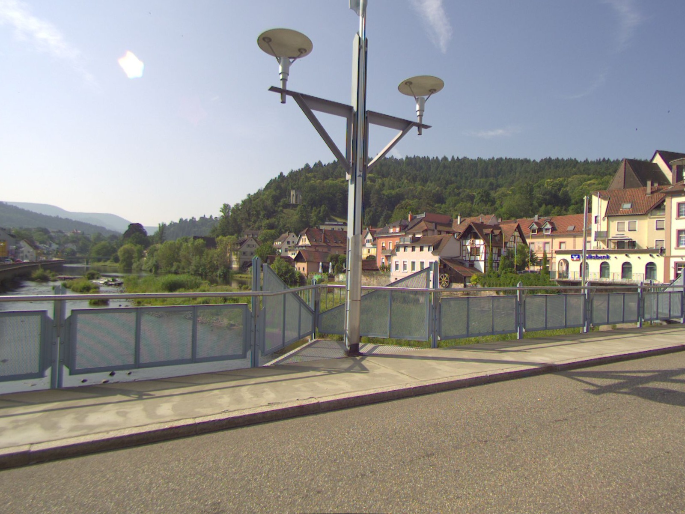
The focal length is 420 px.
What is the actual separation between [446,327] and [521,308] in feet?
6.55

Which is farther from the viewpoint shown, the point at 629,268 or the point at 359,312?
the point at 629,268

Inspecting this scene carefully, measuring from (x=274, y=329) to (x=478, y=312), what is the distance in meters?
3.90

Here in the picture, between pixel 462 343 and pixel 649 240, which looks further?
pixel 649 240

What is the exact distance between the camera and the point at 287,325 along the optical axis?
22.4 ft

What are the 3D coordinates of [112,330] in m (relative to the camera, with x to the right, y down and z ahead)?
(-2.69, 0.83, 4.96)

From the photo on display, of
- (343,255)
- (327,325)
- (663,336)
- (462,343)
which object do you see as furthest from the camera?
(462,343)

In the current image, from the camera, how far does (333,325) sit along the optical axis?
782 cm

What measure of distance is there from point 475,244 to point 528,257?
1004 centimetres

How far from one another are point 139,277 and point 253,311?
77.2m

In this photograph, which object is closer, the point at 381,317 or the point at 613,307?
the point at 381,317

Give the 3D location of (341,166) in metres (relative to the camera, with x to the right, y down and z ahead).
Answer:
(-0.01, -1.36, 6.62)

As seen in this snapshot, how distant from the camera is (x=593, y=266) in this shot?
54256mm

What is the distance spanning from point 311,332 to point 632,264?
55573 mm

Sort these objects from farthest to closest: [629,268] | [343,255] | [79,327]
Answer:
[629,268] > [343,255] > [79,327]

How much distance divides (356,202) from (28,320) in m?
4.40

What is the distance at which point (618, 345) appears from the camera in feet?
24.3

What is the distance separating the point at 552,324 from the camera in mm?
9041

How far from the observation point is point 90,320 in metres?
4.89

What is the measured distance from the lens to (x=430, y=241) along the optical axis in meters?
77.1

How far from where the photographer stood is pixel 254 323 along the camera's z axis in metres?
5.84

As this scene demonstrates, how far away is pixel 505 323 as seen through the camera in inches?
328

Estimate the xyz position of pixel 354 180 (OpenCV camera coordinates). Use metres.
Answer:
(0.19, -1.14, 6.58)
